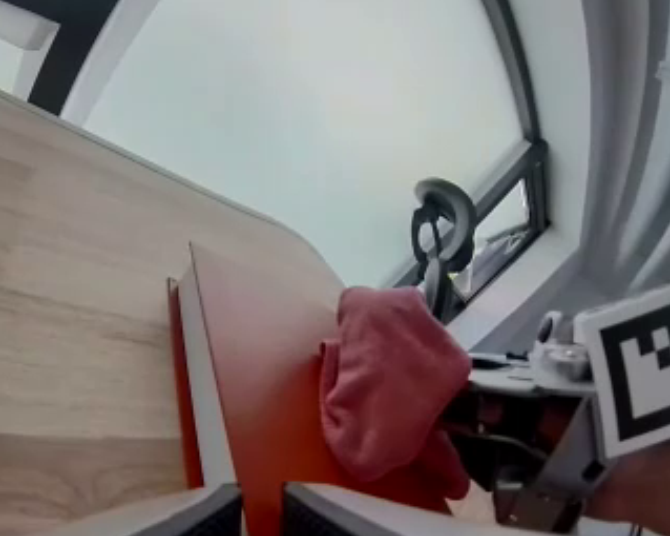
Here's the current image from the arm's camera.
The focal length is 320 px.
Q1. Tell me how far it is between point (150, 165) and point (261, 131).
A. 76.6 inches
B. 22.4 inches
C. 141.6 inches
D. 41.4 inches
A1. B

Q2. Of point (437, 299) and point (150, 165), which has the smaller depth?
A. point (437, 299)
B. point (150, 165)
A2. B

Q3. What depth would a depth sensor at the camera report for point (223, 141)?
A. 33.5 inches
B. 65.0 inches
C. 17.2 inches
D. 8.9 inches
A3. A

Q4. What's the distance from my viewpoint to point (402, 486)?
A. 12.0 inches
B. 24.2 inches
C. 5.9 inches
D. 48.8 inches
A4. C

